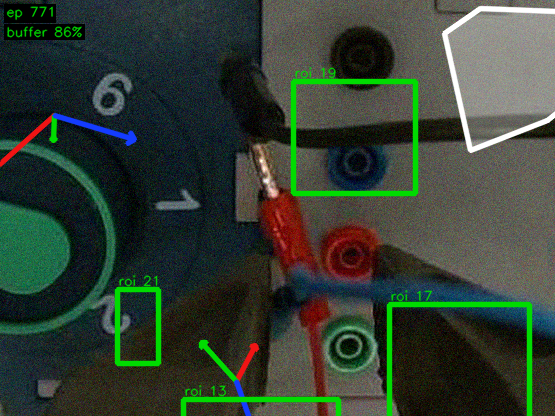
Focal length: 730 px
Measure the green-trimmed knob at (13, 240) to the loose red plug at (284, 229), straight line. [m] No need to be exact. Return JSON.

{"result_m": 0.06}

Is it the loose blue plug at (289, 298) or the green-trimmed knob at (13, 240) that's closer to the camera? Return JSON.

{"result": "green-trimmed knob"}

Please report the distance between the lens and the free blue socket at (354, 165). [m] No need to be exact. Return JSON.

{"result_m": 0.16}

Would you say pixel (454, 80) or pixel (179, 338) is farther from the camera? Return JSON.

{"result": "pixel (454, 80)"}

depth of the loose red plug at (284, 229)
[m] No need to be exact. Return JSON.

{"result_m": 0.16}

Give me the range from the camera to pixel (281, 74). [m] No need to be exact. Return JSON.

{"result_m": 0.16}

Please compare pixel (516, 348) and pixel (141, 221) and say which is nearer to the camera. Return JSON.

{"result": "pixel (516, 348)"}

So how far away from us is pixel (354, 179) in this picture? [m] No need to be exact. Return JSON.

{"result_m": 0.16}

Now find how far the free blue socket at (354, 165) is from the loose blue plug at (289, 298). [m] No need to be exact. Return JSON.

{"result_m": 0.03}

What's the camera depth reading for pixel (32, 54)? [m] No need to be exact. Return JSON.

{"result_m": 0.15}

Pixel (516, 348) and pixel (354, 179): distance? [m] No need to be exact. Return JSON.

{"result_m": 0.08}

